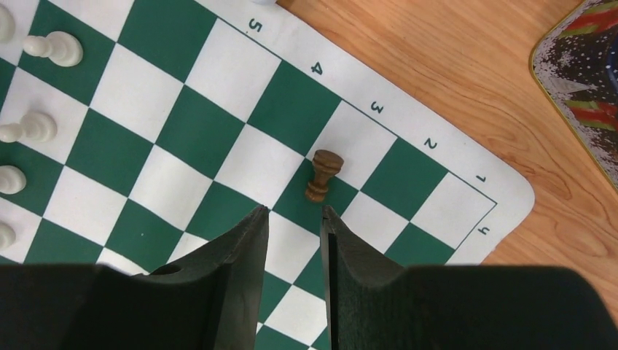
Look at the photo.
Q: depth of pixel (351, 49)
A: approximately 15.9 centimetres
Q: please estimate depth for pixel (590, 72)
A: approximately 13.2 centimetres
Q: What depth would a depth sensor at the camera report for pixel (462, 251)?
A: approximately 19.5 centimetres
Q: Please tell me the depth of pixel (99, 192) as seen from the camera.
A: approximately 17.6 centimetres
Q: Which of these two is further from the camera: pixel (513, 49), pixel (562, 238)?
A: pixel (562, 238)
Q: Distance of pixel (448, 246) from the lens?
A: approximately 19.3 centimetres
